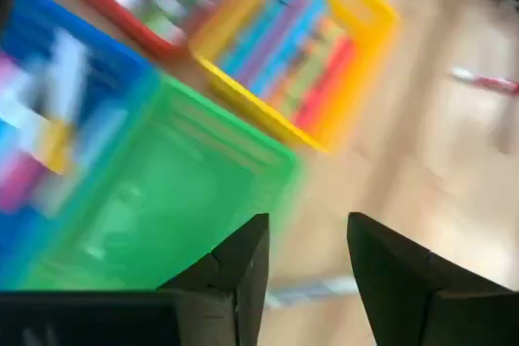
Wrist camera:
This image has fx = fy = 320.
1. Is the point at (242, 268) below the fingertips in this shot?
Yes
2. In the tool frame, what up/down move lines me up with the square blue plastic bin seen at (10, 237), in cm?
4.3 down
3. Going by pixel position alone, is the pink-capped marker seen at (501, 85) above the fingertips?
Yes
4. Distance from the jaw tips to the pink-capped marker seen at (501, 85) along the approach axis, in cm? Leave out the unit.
31.9
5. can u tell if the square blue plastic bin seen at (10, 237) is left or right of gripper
left
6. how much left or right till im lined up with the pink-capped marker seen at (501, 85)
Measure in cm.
26.9 to the right
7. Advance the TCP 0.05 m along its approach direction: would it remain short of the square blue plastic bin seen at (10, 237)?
Yes
